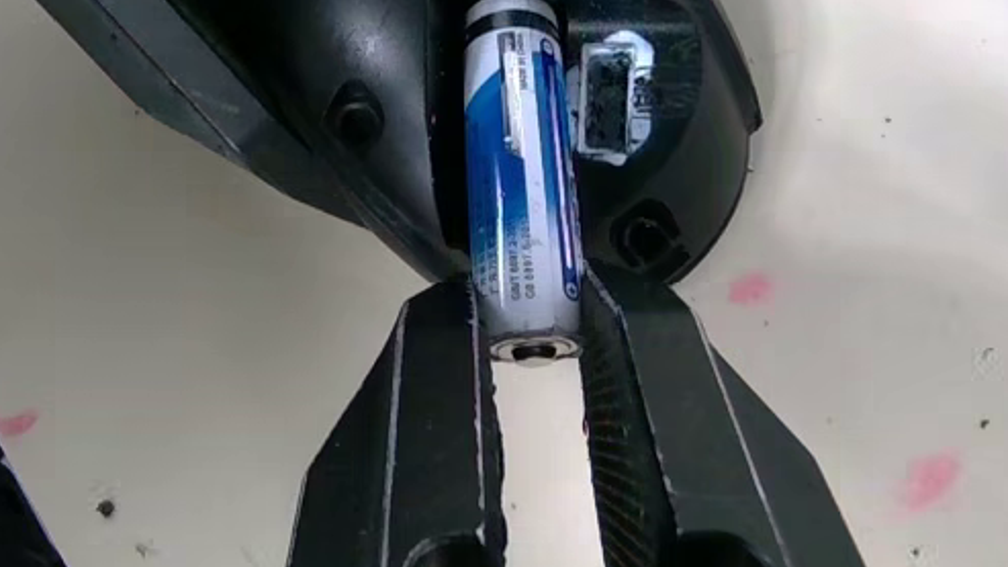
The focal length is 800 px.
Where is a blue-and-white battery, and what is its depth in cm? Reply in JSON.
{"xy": [526, 260], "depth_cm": 9.4}
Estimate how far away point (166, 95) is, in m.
0.112
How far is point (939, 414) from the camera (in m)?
0.119
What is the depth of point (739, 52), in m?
0.112
